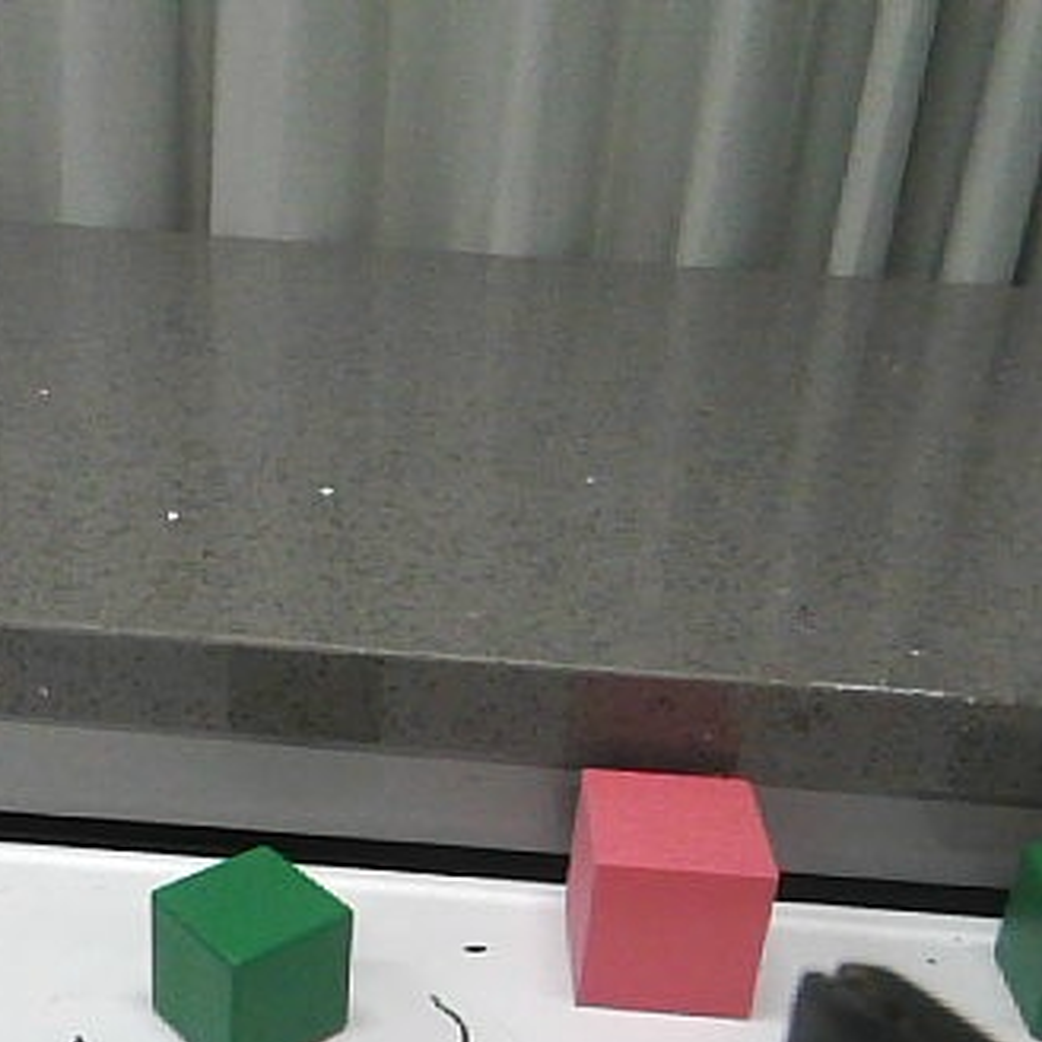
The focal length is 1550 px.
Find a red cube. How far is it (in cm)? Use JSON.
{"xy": [675, 872], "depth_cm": 50.7}
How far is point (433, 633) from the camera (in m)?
0.574
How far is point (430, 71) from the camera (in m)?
1.114
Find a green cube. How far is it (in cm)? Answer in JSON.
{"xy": [252, 945], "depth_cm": 48.0}
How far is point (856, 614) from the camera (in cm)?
60.5
